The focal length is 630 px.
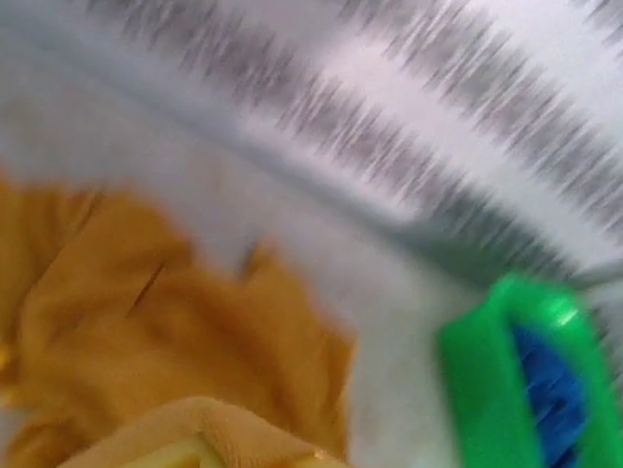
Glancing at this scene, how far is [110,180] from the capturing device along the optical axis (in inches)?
19.29

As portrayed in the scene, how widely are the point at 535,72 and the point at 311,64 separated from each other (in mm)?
198

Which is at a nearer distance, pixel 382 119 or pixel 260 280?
pixel 260 280

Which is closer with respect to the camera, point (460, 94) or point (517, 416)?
point (460, 94)

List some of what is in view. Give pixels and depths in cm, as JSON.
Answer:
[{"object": "green basket", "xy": [514, 406], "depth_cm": 65.9}]

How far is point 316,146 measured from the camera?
0.665 metres

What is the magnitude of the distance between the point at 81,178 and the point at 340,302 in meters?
0.305

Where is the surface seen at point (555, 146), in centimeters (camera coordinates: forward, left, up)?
(67.9, -24.8, 9.0)

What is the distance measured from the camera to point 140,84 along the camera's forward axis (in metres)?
0.550

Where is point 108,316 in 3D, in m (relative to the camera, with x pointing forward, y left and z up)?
(0.434, 0.146, -0.059)

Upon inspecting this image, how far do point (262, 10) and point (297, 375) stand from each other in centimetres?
30.1

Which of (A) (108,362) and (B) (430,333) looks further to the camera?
(B) (430,333)

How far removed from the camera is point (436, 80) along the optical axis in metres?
0.587

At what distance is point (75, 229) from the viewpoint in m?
0.440

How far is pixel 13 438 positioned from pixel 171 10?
0.344 meters

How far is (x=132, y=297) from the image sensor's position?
45.2 centimetres

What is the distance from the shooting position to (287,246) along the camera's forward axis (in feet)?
2.063

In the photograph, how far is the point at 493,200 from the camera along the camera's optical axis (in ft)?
2.518
